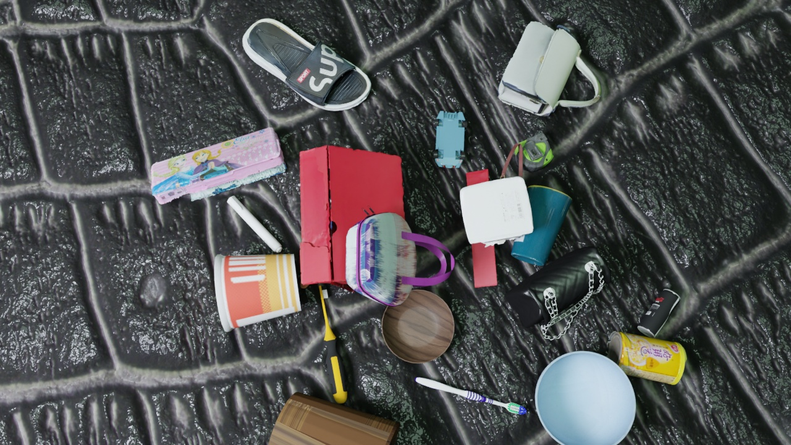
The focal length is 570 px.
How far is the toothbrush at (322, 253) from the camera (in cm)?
98.4
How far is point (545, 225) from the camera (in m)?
0.92
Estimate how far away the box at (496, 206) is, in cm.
93.7
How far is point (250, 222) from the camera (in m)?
0.98
